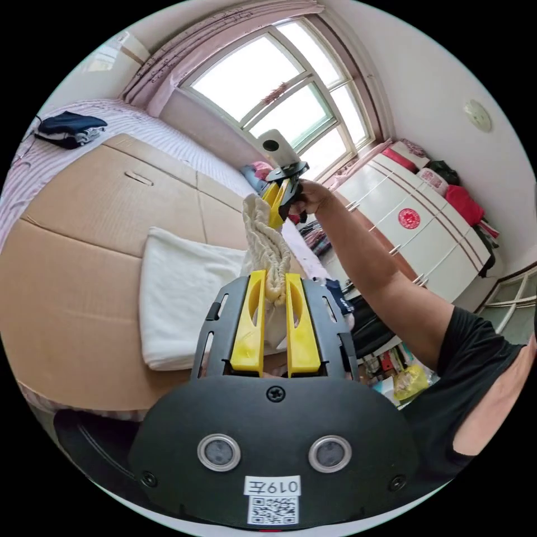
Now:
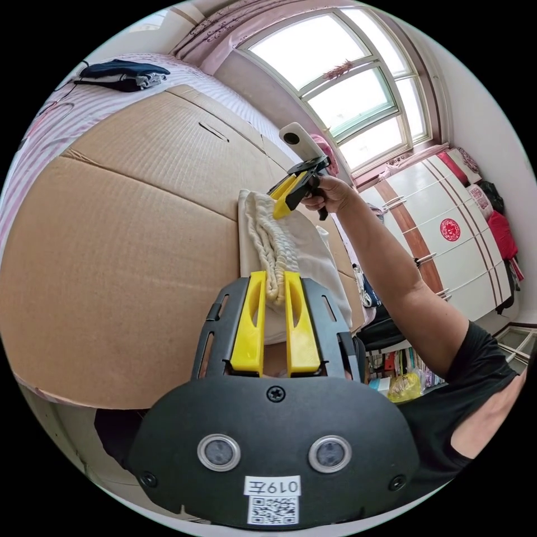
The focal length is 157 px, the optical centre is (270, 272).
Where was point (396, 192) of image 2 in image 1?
[348, 199]
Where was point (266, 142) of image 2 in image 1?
[201, 177]
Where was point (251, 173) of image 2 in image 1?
[172, 211]
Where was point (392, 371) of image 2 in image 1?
[392, 369]
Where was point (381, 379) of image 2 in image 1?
[383, 381]
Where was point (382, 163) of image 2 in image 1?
[330, 176]
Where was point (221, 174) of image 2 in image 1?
[136, 218]
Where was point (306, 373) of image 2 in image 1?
on the gripper
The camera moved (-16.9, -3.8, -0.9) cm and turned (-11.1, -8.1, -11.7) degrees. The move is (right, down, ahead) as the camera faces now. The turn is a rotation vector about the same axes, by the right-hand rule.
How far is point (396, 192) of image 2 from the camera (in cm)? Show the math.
Match in image 1: (348, 199)
Lens distortion: too large to triangulate
Depth ≈ 242.3 cm
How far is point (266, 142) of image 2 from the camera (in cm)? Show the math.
Match in image 1: (201, 177)
Lens distortion: too large to triangulate
Depth ≈ 83.1 cm
